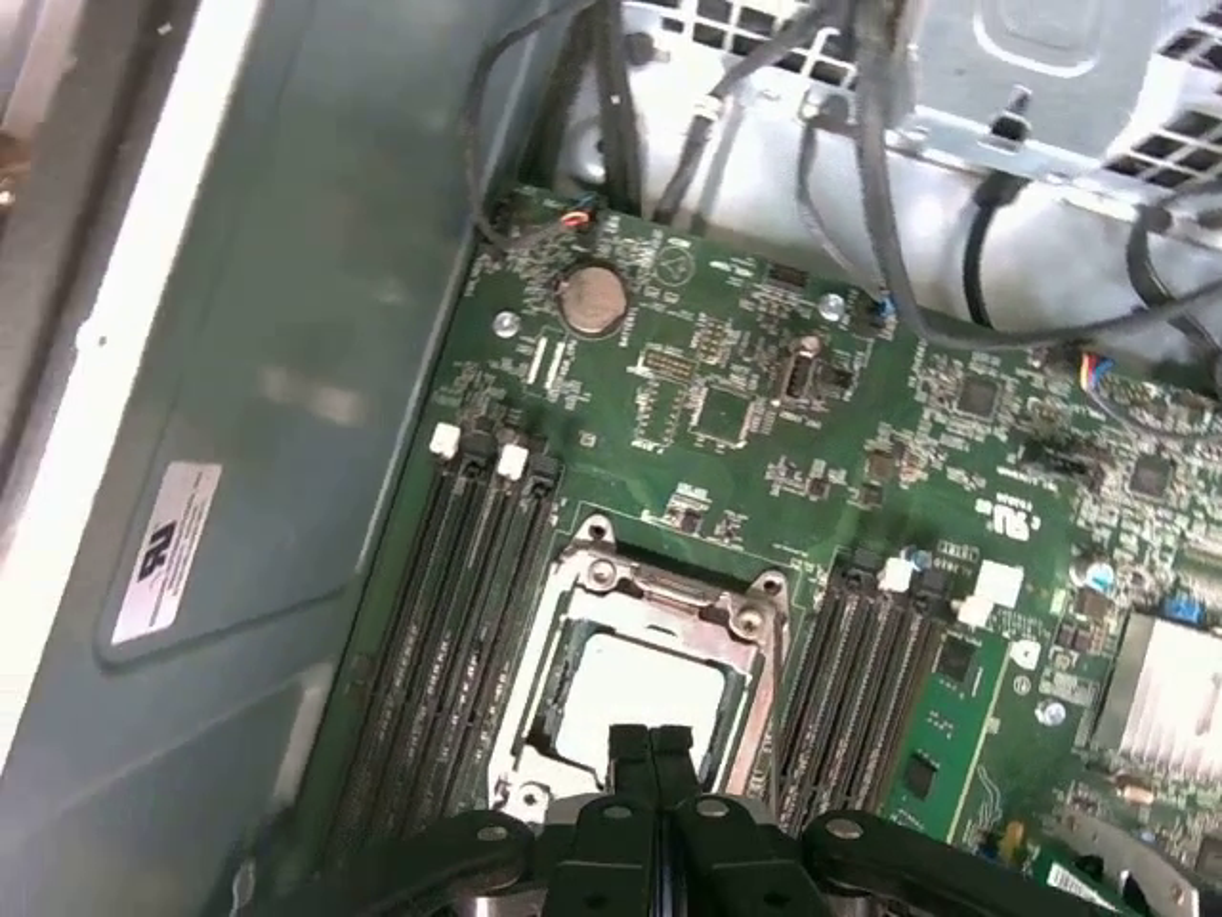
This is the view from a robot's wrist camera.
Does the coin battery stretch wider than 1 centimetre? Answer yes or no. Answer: yes
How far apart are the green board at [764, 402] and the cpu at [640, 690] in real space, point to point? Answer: 9.5 centimetres
